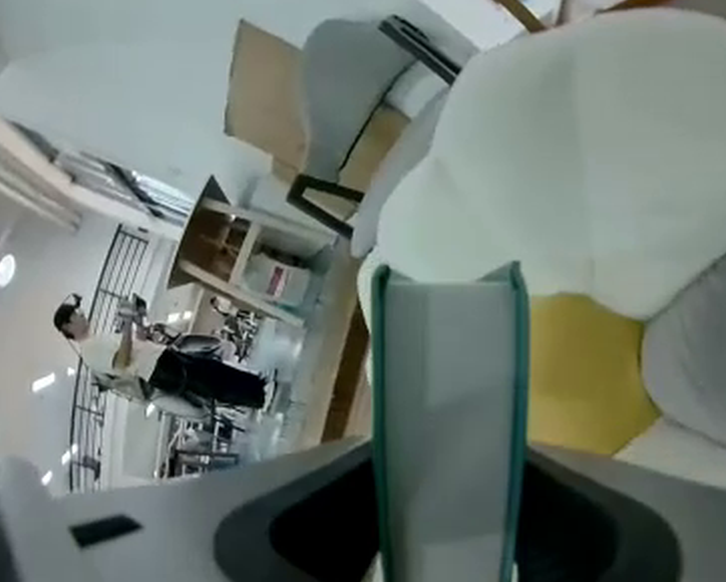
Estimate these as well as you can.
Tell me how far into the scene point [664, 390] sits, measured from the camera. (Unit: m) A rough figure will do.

Close to 0.22 metres.

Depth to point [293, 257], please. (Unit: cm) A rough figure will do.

The depth is 263 centimetres.

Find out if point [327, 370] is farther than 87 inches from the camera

no

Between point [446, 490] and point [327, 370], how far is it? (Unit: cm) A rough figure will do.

Just about 139 centimetres.

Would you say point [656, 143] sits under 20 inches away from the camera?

yes

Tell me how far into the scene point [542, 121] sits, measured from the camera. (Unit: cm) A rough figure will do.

27 centimetres from the camera.

